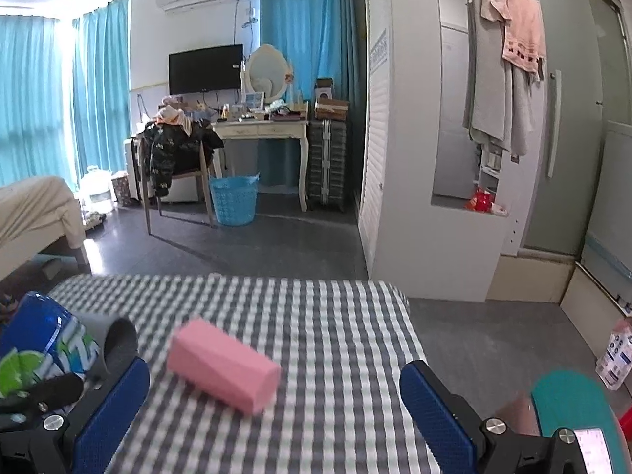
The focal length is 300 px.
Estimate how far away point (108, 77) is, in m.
2.488
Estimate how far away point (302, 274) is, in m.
1.496
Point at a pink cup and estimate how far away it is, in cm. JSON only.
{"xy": [223, 372], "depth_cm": 24.6}
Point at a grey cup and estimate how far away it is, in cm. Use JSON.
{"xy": [120, 340], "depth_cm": 30.7}
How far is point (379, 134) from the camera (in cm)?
120.1
